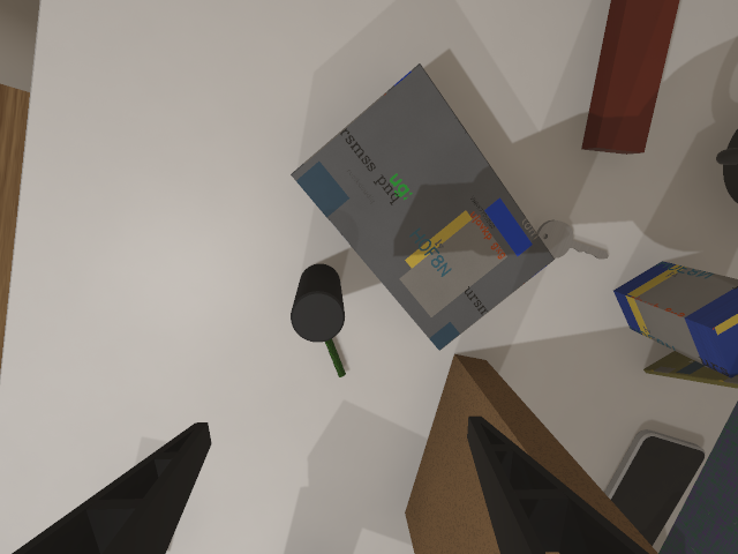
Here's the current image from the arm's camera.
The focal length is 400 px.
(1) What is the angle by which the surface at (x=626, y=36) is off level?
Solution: about 1 degree
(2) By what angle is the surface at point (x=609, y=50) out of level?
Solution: about 90 degrees
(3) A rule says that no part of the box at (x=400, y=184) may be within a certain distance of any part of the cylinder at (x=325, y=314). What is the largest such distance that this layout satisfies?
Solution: about 22 mm
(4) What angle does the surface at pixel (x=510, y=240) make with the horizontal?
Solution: about 0 degrees
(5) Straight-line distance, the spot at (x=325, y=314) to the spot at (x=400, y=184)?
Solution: about 86 mm
